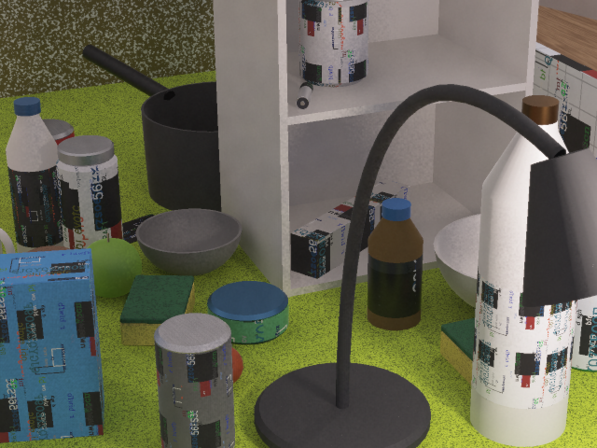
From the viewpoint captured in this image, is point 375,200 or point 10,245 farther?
point 375,200

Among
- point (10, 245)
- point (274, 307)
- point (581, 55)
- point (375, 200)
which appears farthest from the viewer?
point (581, 55)

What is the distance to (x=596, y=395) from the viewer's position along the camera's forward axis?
120.2cm

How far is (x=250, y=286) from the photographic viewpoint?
4.395 feet

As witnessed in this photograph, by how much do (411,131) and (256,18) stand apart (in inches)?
14.57

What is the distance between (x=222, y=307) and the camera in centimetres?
129.7

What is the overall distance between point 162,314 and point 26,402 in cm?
20.6

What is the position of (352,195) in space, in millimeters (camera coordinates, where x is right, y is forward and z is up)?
(69, 1623, 37)

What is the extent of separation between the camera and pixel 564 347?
43.19 inches

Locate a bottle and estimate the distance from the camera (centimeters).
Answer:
(34, 179), 144.2 centimeters

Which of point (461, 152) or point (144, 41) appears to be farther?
point (144, 41)

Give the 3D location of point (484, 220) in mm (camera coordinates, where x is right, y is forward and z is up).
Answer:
(158, 1069, 3)

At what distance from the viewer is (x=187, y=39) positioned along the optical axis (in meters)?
2.103

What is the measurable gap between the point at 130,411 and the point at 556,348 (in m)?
0.401

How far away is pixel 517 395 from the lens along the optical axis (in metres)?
1.104

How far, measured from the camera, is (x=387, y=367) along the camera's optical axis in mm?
1253

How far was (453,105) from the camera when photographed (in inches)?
61.80

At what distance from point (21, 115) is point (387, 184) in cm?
44.2

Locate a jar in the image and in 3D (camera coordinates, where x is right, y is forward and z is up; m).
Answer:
(89,190), at (-0.234, 1.404, 0.037)
